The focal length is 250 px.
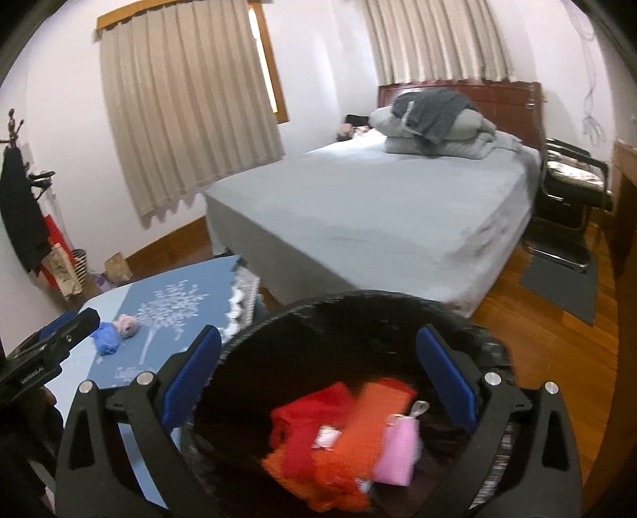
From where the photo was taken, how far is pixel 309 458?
0.22 meters

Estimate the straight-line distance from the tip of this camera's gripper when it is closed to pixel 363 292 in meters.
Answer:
0.20

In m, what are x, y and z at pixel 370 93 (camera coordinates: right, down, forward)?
(0.601, -1.990, 2.366)

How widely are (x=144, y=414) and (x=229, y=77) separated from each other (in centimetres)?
254.6

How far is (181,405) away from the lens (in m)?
0.06

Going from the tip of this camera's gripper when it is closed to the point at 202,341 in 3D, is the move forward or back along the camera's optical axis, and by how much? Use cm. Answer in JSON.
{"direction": "back", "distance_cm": 3.8}

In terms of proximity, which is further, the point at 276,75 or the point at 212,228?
the point at 276,75

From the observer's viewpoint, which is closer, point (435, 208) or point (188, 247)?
point (435, 208)

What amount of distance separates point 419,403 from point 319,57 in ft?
10.74

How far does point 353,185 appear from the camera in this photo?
3.061 ft

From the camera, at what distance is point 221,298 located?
1.342 feet

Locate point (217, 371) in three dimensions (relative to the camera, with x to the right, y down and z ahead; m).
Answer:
(-0.123, 0.133, 0.254)

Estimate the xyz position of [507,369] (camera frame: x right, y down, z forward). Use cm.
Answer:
(17.8, 10.3, 16.2)

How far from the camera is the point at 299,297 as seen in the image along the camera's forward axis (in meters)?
0.80

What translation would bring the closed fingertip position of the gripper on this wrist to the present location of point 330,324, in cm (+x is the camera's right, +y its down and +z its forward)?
(1.3, 4.9, 19.4)

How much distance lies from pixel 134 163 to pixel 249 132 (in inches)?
44.36

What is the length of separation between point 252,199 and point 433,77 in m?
2.12

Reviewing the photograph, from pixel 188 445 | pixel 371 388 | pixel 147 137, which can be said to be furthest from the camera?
pixel 147 137

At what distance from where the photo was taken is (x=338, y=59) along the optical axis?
2310 millimetres

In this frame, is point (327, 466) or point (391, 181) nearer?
point (327, 466)

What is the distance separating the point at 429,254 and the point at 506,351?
0.30 m

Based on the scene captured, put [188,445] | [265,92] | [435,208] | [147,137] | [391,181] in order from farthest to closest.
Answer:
[265,92] → [147,137] → [391,181] → [435,208] → [188,445]

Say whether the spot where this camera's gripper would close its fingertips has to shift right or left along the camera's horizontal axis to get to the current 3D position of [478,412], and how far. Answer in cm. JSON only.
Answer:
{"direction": "right", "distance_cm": 4.9}

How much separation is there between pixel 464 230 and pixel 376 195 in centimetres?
34.1

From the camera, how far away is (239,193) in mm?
1193

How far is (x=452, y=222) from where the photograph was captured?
21.42 inches

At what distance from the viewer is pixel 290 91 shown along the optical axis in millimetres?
2193
